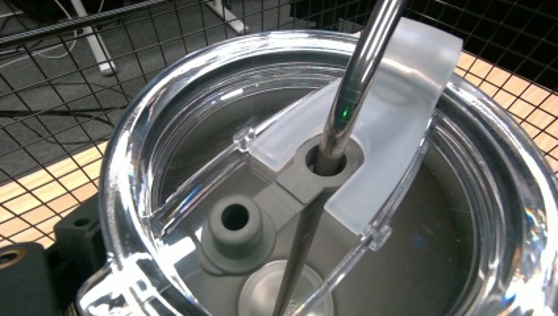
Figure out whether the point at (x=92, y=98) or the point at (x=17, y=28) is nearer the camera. the point at (x=92, y=98)
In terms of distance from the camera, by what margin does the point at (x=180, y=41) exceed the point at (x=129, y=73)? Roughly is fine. 22 centimeters
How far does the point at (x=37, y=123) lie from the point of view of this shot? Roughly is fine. 112 centimeters
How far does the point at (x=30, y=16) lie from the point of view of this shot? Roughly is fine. 153 centimeters
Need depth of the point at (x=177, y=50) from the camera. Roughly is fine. 152 centimeters
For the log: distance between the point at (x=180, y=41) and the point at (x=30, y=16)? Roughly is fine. 80 centimeters
